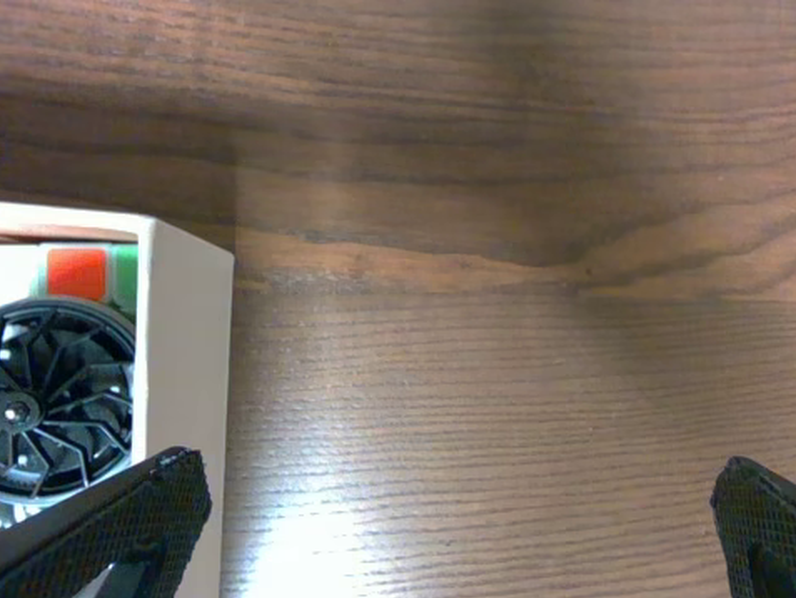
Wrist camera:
[INFO] the black wheel at (30, 386) left or right of hand: left
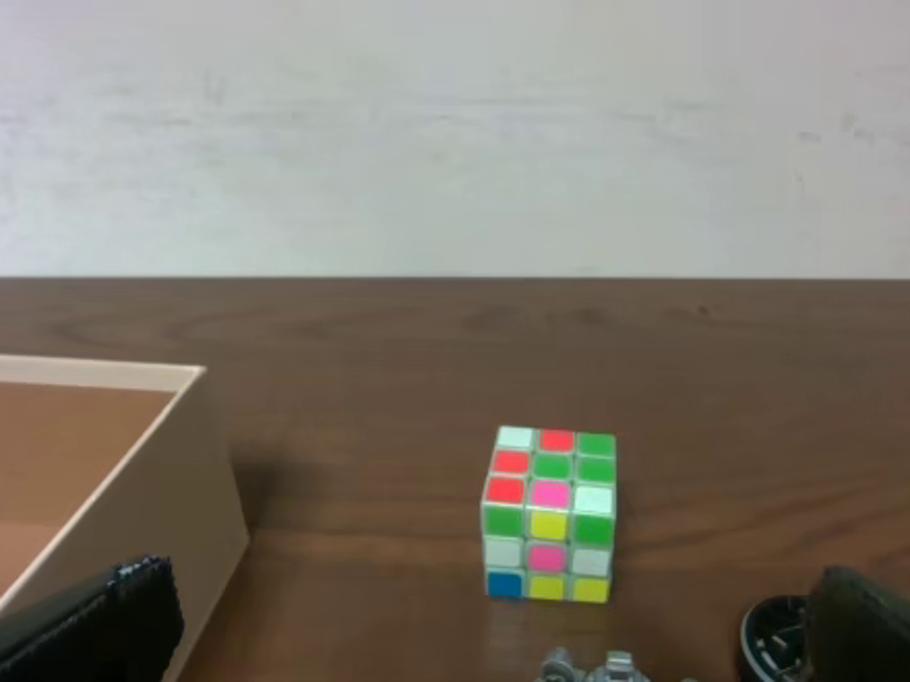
[INFO] the cube at (553, 478) left or right of hand: right
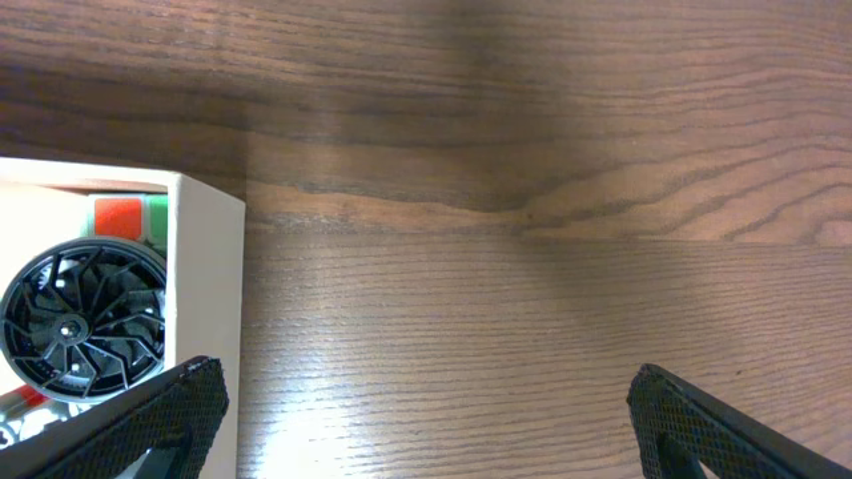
[INFO] the black wheel at (84, 298) left or right of hand: left
